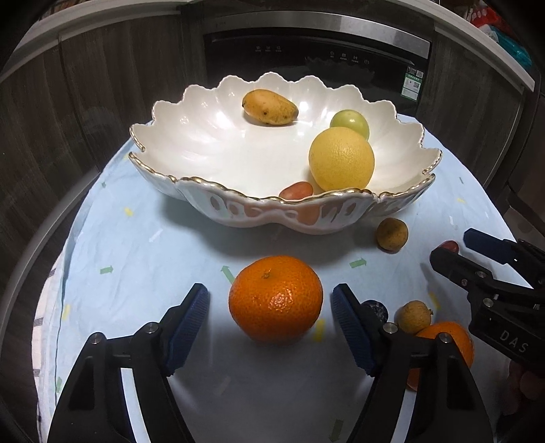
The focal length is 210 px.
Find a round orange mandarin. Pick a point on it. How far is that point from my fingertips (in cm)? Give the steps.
Where the fingertips would meet: at (269, 286), depth ≈ 13.1 cm
Round orange mandarin: at (275, 298), depth ≈ 8.6 cm
Ahead = object depth − fingertip depth = 8.6 − 13.1 = -4.5 cm
Right of the fingertips ≈ 0.3 cm
Down from the fingertips ≈ -0.6 cm
Total distance = √(ahead² + right² + down²) = √((-4.5)² + 0.3² + (-0.6)²) = 4.5 cm
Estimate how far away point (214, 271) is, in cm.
13.2
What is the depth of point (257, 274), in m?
0.094
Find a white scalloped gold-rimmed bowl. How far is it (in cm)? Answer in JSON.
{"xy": [238, 208], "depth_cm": 9.3}
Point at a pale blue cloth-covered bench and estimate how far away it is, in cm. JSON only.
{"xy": [136, 266], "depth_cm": 13.0}
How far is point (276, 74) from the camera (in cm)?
24.6
